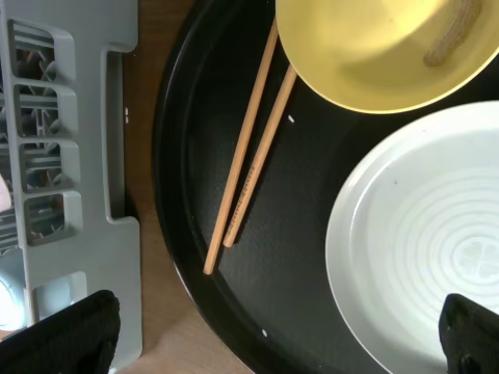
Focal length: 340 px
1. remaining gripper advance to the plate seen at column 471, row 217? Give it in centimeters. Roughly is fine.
11 cm
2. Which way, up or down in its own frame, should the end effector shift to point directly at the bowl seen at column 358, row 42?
up
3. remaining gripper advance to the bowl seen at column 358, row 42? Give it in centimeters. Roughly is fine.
16 cm
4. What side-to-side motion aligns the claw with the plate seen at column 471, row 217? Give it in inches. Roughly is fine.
right: 5 in
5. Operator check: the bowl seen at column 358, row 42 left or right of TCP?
right
